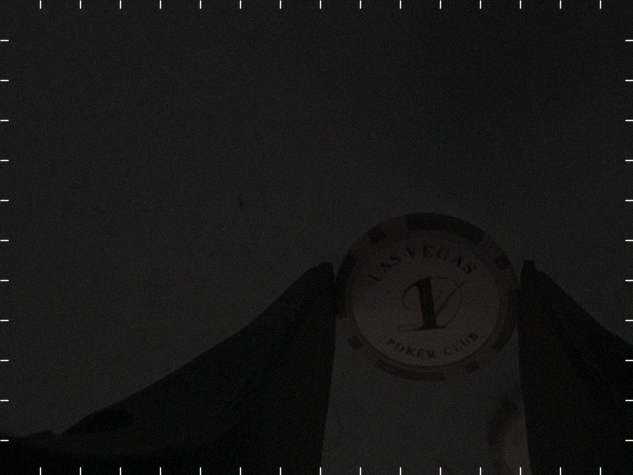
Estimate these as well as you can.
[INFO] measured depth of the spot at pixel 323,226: 19.3 cm
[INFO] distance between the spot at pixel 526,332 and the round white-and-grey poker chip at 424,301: 2.8 cm
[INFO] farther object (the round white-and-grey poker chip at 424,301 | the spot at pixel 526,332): The round white-and-grey poker chip at 424,301
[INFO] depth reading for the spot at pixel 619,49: 16.0 cm
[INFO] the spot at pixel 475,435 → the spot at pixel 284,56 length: 12.5 cm
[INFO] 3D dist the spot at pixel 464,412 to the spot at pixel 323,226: 7.2 cm
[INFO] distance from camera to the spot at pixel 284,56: 17.6 cm
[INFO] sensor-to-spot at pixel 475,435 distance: 21.3 cm
